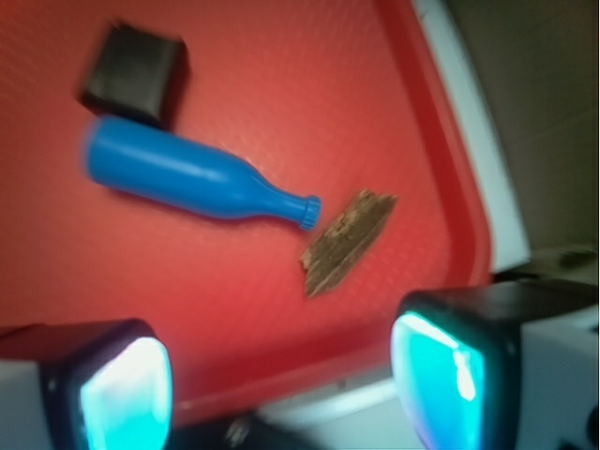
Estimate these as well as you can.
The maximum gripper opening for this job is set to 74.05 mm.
Query: How far is the blue bottle near <192, 179> from me, looking through this camera?
Result: approx. 0.165 meters
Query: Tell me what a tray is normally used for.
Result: A tray is normally used for holding or carrying items.
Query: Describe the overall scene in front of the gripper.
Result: A red tray with a raised rim holds a few small objects, including a blue toy-like bottle, a dark block and a rough brown piece that looks like wood. Parts of the gripper with glowing blue-green tips show at the lower left and lower right. The image is somewhat blurry, and a pale edge and a dark area lie beyond the tray.
Query: Which object, the surface at <378, 87> or the surface at <86, 204>, has more distance to the camera?
Result: the surface at <378, 87>
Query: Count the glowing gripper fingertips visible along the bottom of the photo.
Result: There are two glowing gripper fingertips.
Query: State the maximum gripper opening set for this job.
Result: The maximum gripper opening is set to 74.05 mm.
Query: Kindly provide the distance between the blue bottle near <192, 179> and the wood chip near <347, 240>.
Result: approx. 0.101 meters
